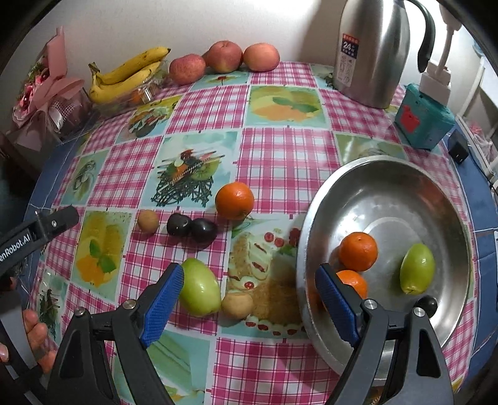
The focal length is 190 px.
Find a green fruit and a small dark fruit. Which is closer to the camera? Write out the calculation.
Green fruit: at (199, 297), depth ~ 13.4 cm
Small dark fruit: at (179, 224), depth ~ 17.8 cm
Comparison: 13.4 < 17.8
Closer: green fruit
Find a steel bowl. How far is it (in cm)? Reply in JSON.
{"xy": [384, 197], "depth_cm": 18.1}
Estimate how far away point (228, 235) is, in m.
0.188
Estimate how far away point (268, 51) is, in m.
0.267
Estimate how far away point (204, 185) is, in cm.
21.5
